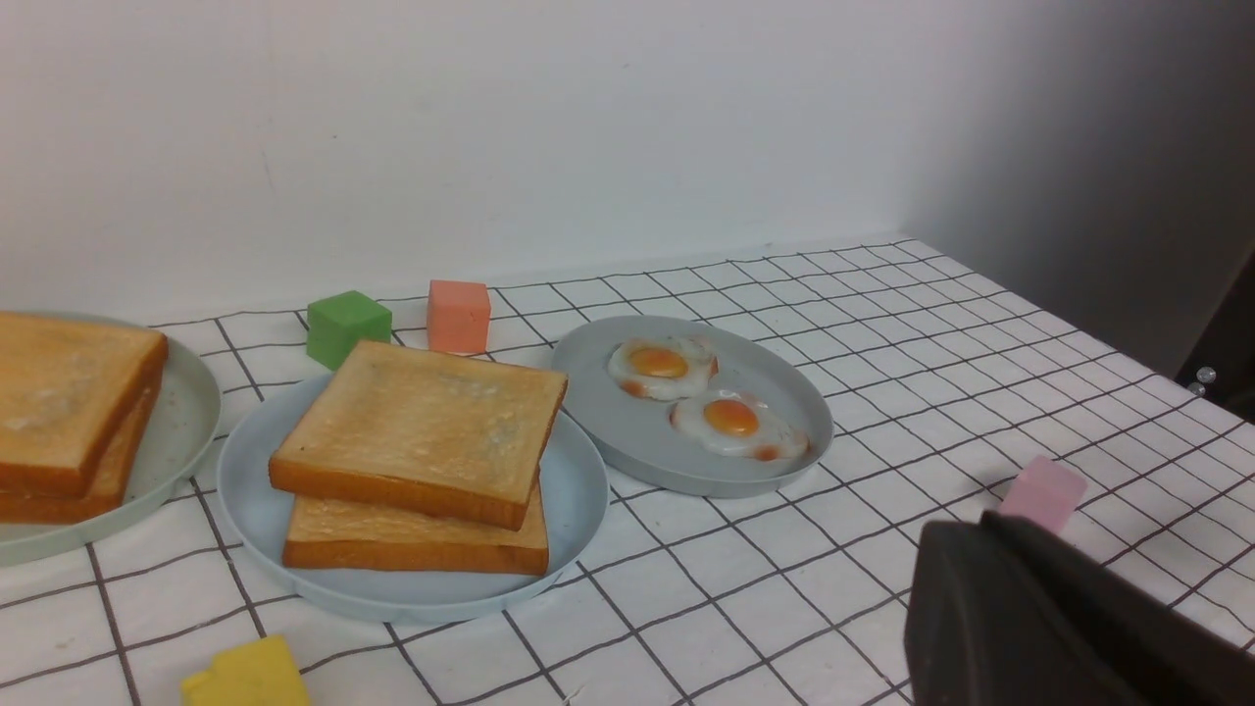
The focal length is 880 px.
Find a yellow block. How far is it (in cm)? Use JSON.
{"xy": [250, 678], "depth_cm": 31.4}
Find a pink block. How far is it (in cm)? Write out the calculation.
Location: (1047, 488)
Edge pixels: (1014, 481), (1074, 511)
Apparent span = sqrt((1074 - 1014)^2 + (511 - 481)^2) = 67 px
True span ≈ 4.0 cm
Depth = focal length * true span / apparent span = 880 * 4.0 / 67 = 52.5 cm
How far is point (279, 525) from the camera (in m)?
0.424
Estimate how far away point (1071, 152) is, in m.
1.142
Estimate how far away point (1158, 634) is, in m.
0.083
